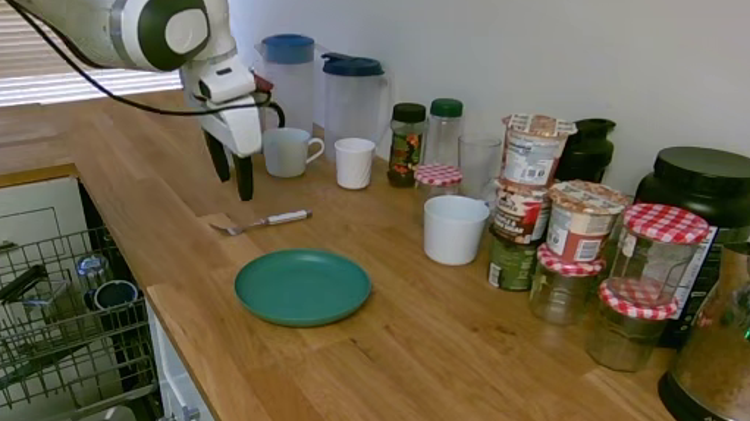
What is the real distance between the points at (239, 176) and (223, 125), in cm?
8.5
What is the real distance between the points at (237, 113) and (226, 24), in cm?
11.8
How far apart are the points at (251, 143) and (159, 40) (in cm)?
17.8
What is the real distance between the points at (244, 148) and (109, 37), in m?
0.211
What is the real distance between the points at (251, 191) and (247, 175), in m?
0.032
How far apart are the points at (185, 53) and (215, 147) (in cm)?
23.1
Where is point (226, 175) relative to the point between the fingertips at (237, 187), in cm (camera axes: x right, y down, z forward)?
-2.0, -2.4, 2.5
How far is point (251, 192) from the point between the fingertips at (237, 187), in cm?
4.9
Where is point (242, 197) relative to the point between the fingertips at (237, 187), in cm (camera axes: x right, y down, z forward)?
1.4, 2.4, -4.1
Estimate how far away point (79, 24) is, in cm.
69.4
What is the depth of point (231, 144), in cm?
79.6
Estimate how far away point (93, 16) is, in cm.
68.1
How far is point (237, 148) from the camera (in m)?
0.779
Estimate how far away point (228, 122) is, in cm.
75.5
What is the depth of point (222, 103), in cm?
75.2
